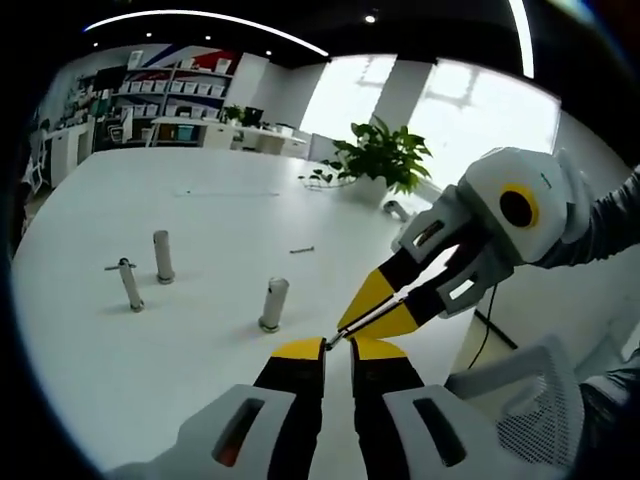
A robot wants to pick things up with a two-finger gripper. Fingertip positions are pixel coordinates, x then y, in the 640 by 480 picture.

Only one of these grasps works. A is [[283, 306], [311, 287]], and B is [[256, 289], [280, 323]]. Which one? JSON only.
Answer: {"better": "B", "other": "finger_hits_object"}

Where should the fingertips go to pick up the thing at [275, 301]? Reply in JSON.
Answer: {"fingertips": [[254, 299], [293, 309]]}

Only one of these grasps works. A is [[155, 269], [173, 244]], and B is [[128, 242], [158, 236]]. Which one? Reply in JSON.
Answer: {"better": "A", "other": "misses"}

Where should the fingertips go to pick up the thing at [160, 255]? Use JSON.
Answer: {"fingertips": [[147, 258], [178, 253]]}

